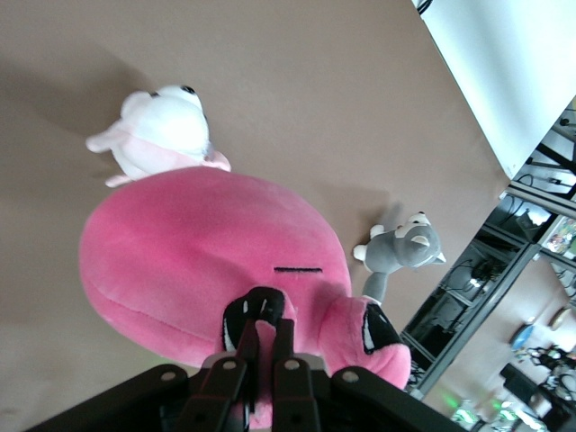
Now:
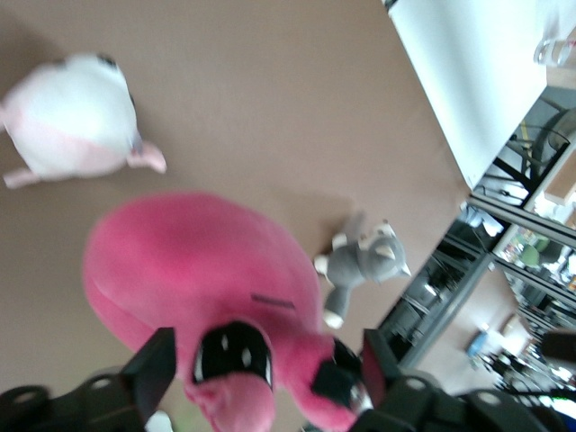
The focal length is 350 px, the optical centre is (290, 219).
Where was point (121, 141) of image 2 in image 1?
[198, 150]
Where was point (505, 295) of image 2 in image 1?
[553, 287]
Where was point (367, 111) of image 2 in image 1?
[402, 109]
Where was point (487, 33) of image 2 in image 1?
[525, 24]
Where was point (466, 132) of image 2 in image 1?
[504, 123]
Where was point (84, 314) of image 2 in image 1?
hidden
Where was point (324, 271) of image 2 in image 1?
[362, 258]
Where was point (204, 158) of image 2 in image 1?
[256, 159]
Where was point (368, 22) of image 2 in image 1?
[402, 27]
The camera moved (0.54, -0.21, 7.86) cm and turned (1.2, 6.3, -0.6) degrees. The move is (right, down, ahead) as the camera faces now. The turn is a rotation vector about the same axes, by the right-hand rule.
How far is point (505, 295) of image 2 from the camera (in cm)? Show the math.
In image 1: (553, 287)
Lens distortion: small
With the camera's turn undone = (553, 287) rotated by (-1.2, -6.3, 0.6) degrees = (497, 292)
Parallax in x = 497 - 505 = -8 px, too small to triangulate
Depth by eye ≈ 217.0 cm
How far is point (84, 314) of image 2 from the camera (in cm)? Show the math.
In image 1: hidden, so can't triangulate
Depth by eye ≈ 54.9 cm
